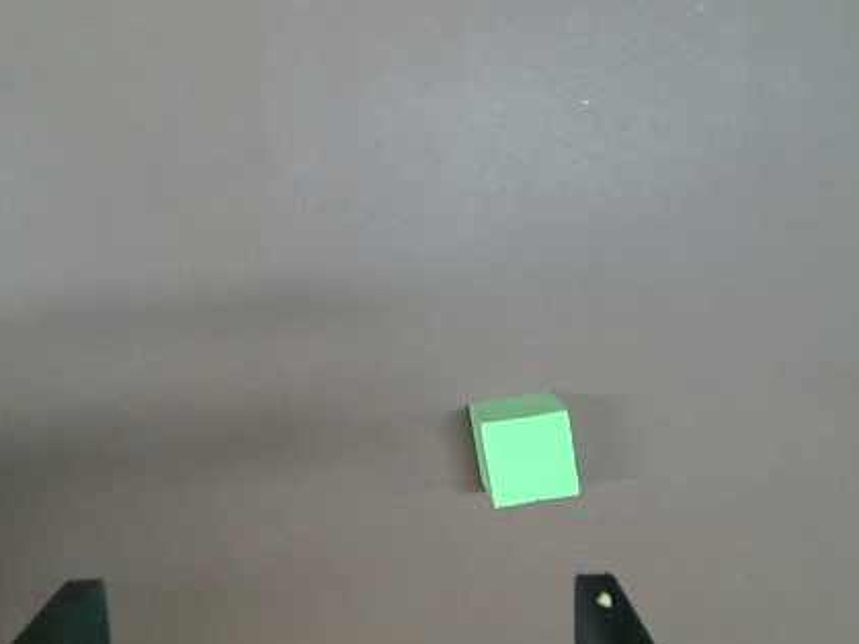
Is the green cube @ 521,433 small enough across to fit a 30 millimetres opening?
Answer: no
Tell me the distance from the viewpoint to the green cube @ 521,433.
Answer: roughly 52.8 centimetres
